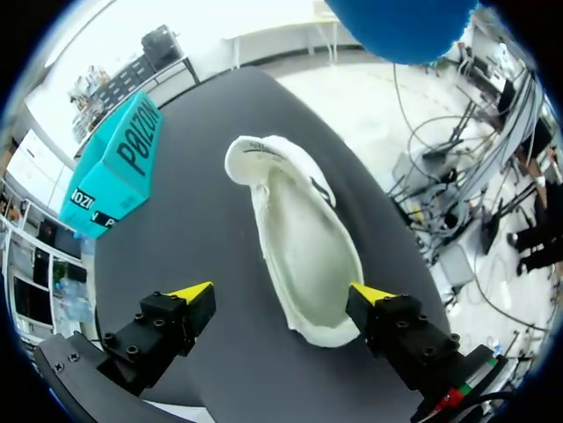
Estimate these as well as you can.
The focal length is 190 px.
Question: From where this photo was taken, how far away is the spot at pixel (x=216, y=333) (centimeters)?
Answer: 21 cm

Question: Using depth, how far is the spot at pixel (x=336, y=129) from the spot at pixel (x=376, y=129) (centimeters)?
Answer: 35 cm

Question: Which one is more distant from the lens: the spot at pixel (x=256, y=307) or the spot at pixel (x=376, y=129)?
Answer: The spot at pixel (x=376, y=129)

Question: Looking at this photo, what's the depth of the spot at pixel (x=251, y=62) (centimeters)?
Answer: 217 cm

Question: The spot at pixel (x=216, y=333) to the spot at pixel (x=400, y=219), how far (centimeters)?
Answer: 32 cm

Question: whats closer to the camera the spot at pixel (x=336, y=129) or the spot at pixel (x=400, y=219)
Answer: The spot at pixel (x=400, y=219)

